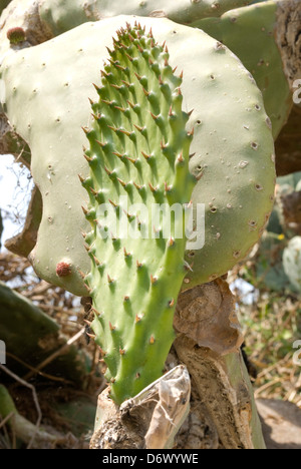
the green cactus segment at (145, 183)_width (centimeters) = 5.1
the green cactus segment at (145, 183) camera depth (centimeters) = 50.0
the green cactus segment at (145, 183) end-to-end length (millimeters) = 190
